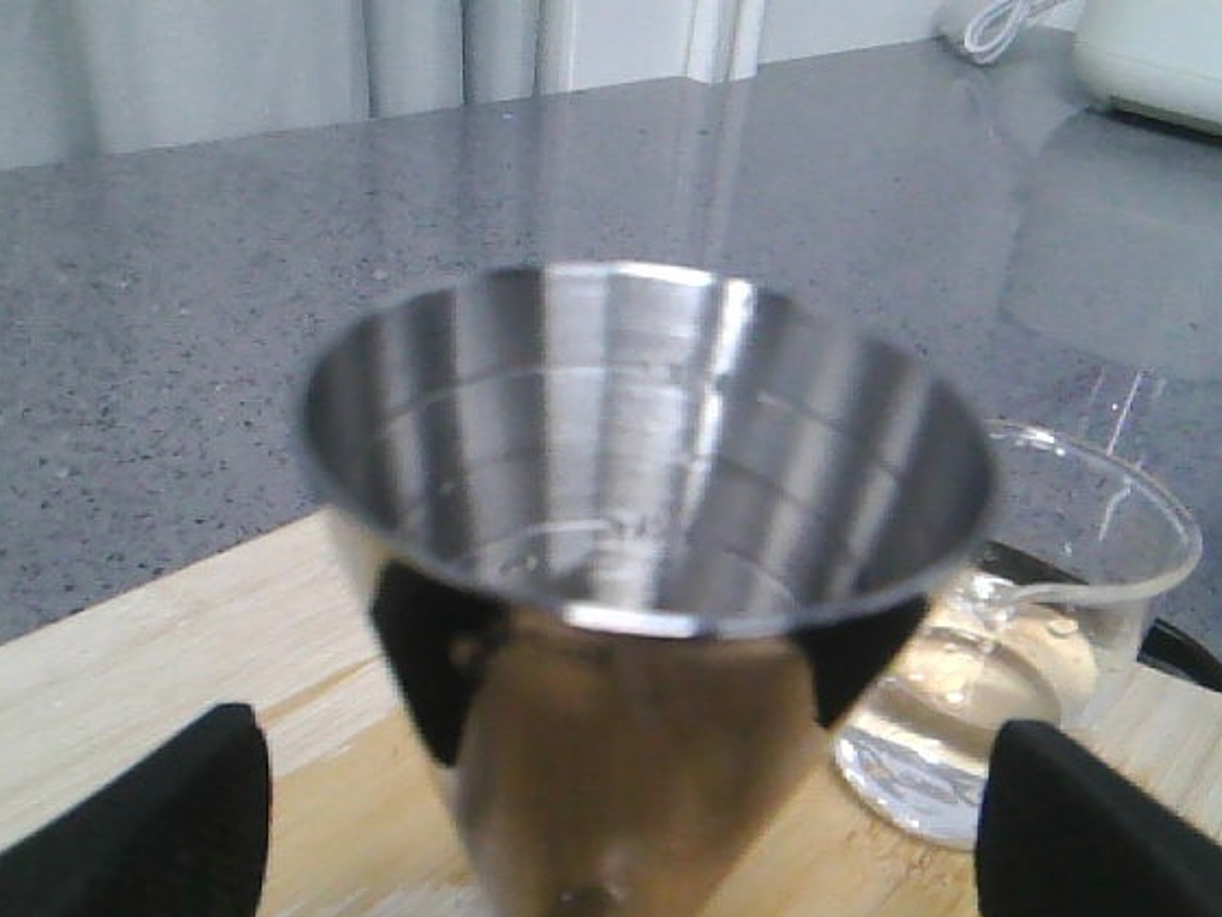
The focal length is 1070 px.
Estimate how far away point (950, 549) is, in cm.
7.3
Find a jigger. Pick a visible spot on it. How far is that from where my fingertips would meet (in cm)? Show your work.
Where the fingertips would meet: pixel (632, 785), depth ≈ 11.6 cm
Jigger: pixel (651, 507), depth ≈ 10.0 cm
Ahead = object depth − fingertip depth = 10.0 − 11.6 = -1.6 cm
Right of the fingertips ≈ 0.2 cm
Down from the fingertips ≈ -3.0 cm
Total distance = √(ahead² + right² + down²) = √((-1.6)² + 0.2² + (-3.0)²) = 3.4 cm
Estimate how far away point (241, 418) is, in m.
0.320
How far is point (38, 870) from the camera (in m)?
0.079
